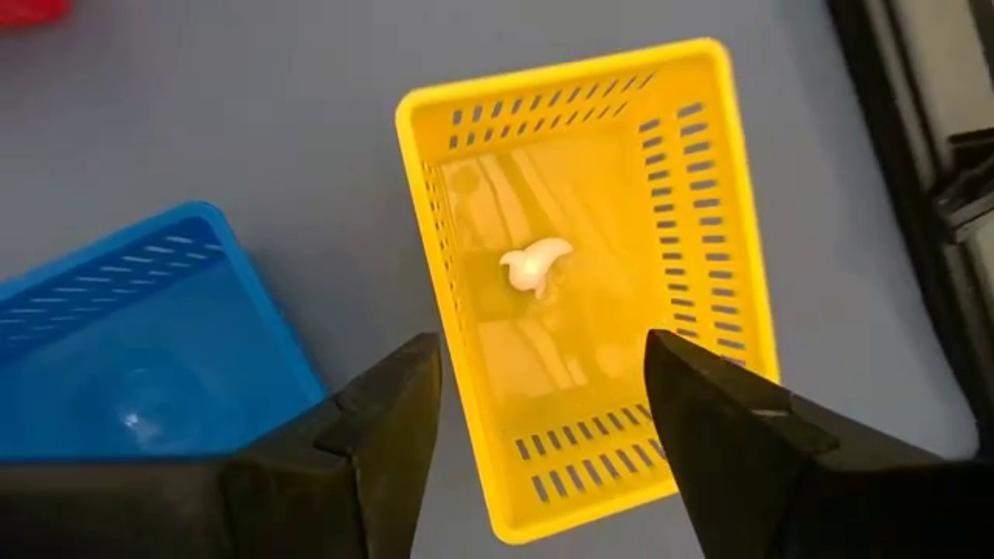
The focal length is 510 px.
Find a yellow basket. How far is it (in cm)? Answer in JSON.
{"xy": [684, 235], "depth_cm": 20.6}
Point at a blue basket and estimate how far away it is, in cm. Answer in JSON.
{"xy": [140, 334], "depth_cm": 19.5}
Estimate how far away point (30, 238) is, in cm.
18.7
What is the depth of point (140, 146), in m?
0.191
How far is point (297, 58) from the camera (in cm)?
19.8
